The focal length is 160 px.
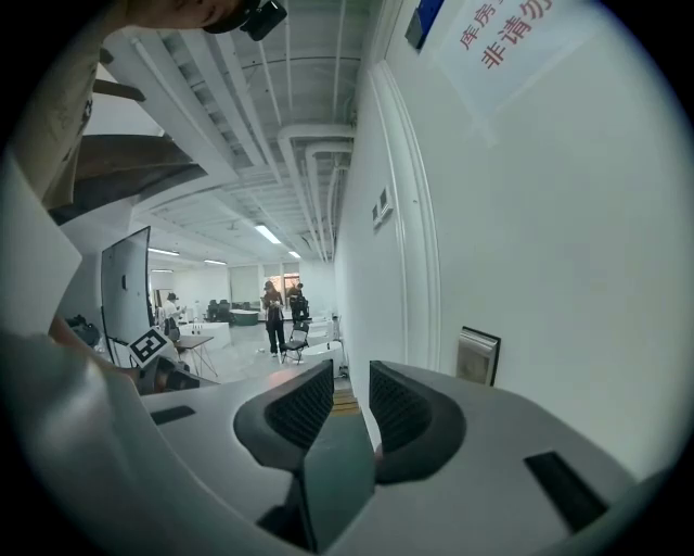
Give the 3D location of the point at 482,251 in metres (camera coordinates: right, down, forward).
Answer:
(0.180, -0.042, 0.186)

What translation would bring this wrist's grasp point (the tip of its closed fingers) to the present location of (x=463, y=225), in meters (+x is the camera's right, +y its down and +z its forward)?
(0.180, -0.140, 0.107)

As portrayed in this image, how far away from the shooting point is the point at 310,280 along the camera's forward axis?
4405 mm

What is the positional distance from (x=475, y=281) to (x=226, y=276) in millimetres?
5221

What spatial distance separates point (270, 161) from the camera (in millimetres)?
1094

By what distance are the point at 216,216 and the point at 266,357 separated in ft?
9.509

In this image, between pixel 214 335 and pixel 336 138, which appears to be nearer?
pixel 336 138

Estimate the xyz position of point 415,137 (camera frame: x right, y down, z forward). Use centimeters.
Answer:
(15.1, -33.1, 28.6)

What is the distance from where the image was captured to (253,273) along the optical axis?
4065 mm

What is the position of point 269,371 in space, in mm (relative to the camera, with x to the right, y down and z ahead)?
(-1435, 1600, 2551)

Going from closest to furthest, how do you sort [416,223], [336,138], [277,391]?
[277,391]
[416,223]
[336,138]

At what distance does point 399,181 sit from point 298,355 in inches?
133.22

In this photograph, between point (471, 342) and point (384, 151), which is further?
point (384, 151)

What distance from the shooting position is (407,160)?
12.63 inches

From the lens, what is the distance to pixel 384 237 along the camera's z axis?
0.556m

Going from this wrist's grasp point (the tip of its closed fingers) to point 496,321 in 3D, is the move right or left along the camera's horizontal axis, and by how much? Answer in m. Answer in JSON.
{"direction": "right", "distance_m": 0.195}

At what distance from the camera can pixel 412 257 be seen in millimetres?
346

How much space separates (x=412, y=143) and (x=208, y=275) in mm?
5375

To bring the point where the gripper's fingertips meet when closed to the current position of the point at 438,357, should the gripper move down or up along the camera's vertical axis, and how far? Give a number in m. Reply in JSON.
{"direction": "down", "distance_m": 0.096}

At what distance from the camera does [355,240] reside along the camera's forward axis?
1211 mm

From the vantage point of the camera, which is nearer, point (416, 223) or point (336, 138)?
point (416, 223)

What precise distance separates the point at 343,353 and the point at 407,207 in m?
2.757

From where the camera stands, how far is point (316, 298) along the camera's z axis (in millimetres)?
4460

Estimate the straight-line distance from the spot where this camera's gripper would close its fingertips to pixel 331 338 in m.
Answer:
3.537

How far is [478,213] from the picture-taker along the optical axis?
18.1 cm

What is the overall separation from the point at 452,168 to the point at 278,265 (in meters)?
4.466

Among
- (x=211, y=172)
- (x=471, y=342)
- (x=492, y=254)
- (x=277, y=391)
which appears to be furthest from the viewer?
(x=211, y=172)
